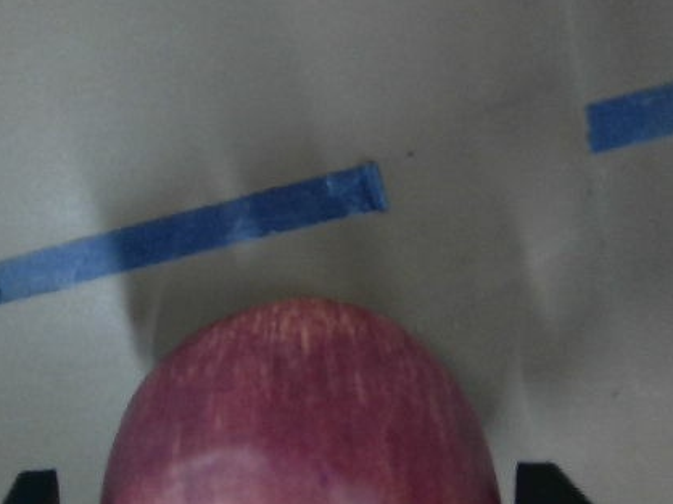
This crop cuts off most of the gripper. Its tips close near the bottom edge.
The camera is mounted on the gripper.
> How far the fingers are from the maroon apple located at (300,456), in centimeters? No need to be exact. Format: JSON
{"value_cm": 5}
